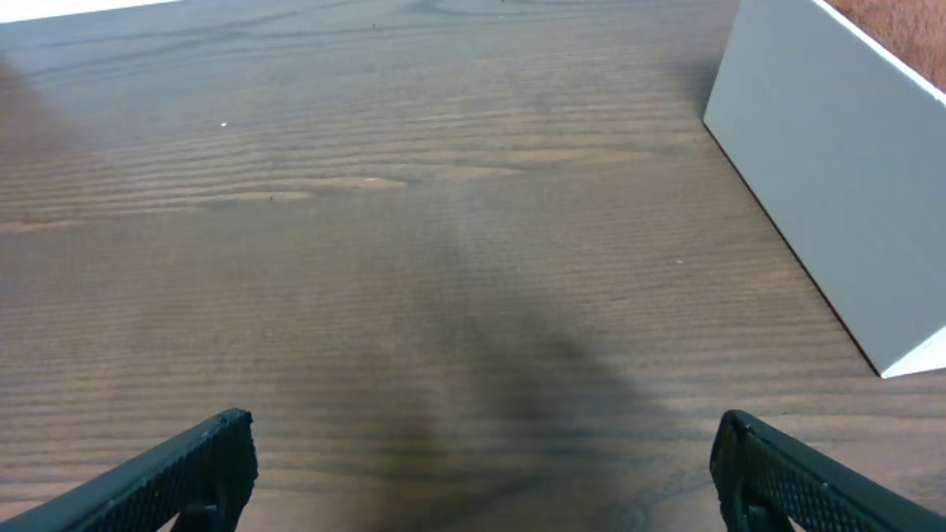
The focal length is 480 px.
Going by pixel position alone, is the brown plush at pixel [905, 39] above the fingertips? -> Yes
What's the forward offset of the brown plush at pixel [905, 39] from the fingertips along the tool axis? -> 15.3 cm
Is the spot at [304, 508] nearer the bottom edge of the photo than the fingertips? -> Yes
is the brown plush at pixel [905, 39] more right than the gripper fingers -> Yes
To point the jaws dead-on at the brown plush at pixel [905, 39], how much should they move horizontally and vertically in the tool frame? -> Right by 18.2 cm and up by 7.0 cm
